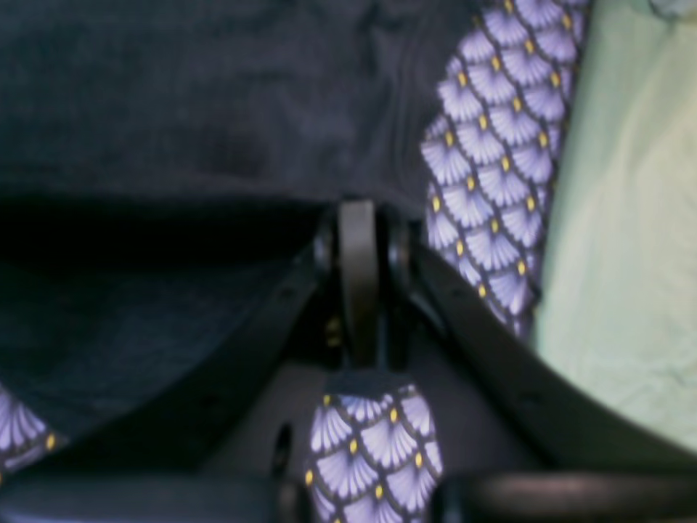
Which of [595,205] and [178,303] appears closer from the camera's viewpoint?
[178,303]

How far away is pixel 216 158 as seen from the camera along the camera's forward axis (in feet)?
0.617

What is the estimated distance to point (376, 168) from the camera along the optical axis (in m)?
0.204

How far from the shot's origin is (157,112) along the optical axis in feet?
0.608

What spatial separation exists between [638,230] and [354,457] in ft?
0.759

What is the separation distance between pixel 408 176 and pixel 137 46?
0.141 meters

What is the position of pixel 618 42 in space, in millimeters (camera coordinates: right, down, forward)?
(184, -149, 257)

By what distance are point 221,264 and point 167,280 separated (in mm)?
24

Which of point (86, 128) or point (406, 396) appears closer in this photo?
point (86, 128)

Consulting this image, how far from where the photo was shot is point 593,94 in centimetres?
25.0

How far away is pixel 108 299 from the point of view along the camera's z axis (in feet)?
0.577

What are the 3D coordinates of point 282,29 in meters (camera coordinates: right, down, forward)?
(-0.033, -0.120, 0.207)

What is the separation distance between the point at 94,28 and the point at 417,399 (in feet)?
0.780

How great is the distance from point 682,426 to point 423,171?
25.3 centimetres

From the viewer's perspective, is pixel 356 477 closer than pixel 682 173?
Yes

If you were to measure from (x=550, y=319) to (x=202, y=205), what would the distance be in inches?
7.80

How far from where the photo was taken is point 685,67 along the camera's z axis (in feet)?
0.886

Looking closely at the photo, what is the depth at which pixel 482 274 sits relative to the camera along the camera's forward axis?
0.228 meters

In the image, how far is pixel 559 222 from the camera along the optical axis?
0.771 feet

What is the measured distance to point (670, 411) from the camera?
255 millimetres

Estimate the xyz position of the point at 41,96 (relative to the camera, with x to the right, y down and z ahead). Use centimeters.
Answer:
(-12.8, -6.9, 17.5)
